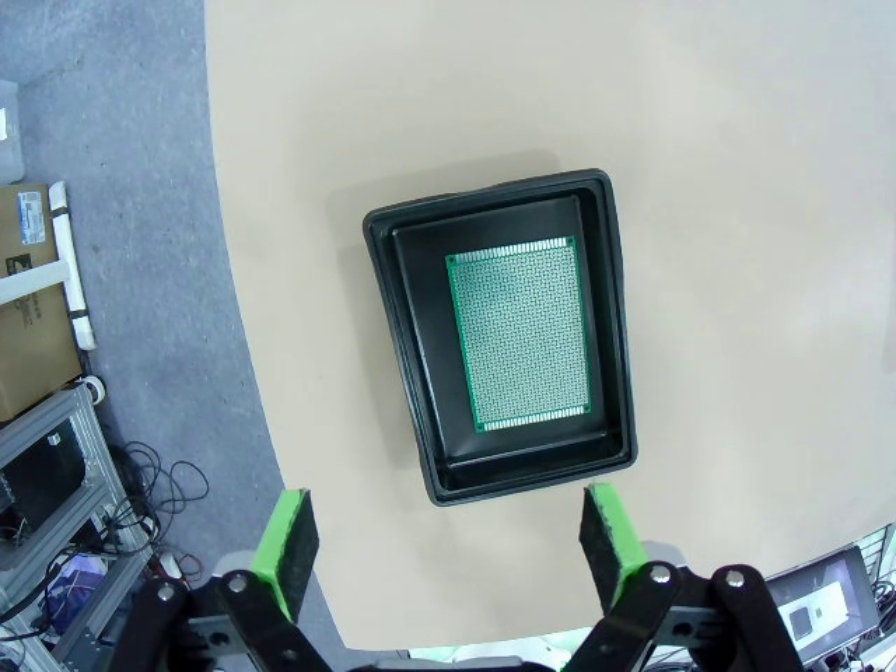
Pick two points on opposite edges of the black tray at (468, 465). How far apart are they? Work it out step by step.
Real size ≈ 13.3 cm
Edges: (398, 358), (624, 316)
Apparent size = √((624 - 398)² + (358 - 316)²) = 230 px
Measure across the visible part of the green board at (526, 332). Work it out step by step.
Real size ≈ 7.8 cm
Edges: (461, 344), (583, 323)
Apparent size = √((583 - 461)² + (344 - 323)²) = 124 px
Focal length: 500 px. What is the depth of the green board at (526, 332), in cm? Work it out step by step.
Distance = focal length · real size / apparent size = 500 · 7.8 / 124 = 31.5 cm
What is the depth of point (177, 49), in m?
0.97
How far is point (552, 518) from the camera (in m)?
0.36
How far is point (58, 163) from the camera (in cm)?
103.2
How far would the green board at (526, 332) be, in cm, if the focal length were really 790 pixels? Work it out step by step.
Distance = focal length · real size / apparent size = 790 · 7.8 / 124 = 49.7 cm
